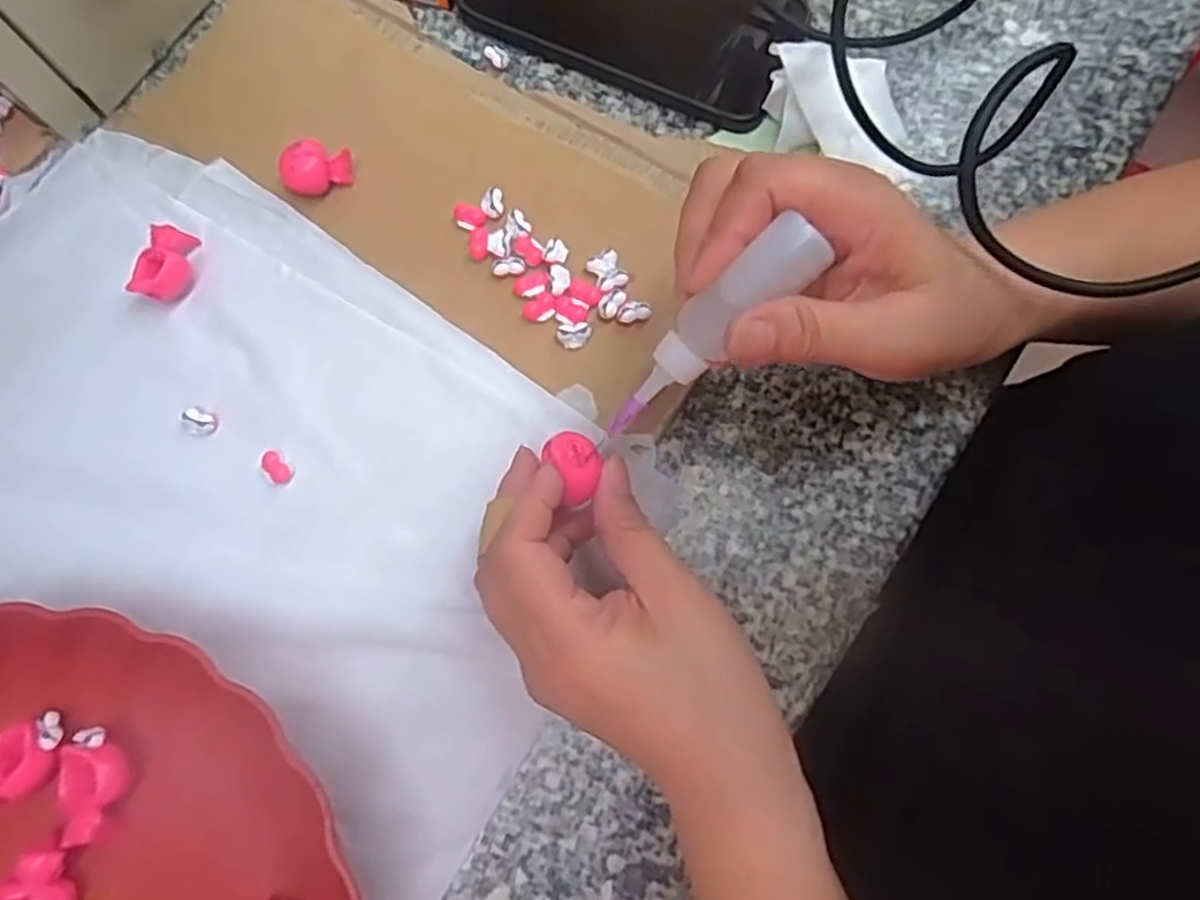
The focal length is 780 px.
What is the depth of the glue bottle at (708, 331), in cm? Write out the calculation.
Edge pixels: (601, 449), (826, 239)
True size ≈ 9.9 cm
Size in the image = √((826 − 601)² + (449 − 239)²) = 308 px
Distance = focal length × true size ÷ size in the image = 780 × 9.9 ÷ 308 = 25.1 cm
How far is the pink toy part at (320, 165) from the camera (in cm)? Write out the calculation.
Edge pixels: (277, 167), (354, 167)
True size ≈ 3.5 cm
Size in the image = 354 − 277 = 77 px
Distance = focal length × true size ÷ size in the image = 780 × 3.5 ÷ 77 = 35.5 cm
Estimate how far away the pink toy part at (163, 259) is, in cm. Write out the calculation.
Edge pixels: (181, 229), (153, 302)
True size ≈ 3.4 cm
Size in the image = √((181 − 153)² + (302 − 229)²) = 78 px
Distance = focal length × true size ÷ size in the image = 780 × 3.4 ÷ 78 = 34.0 cm
